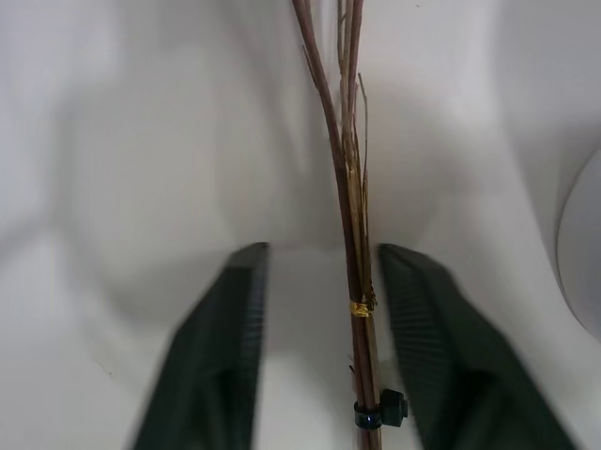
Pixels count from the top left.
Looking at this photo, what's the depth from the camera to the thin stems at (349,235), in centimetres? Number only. 10.2
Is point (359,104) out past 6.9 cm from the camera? yes
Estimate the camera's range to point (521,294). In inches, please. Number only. 4.1
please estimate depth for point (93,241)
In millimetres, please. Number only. 104
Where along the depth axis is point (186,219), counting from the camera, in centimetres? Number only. 10.1
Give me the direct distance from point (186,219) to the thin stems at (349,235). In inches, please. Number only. 1.8
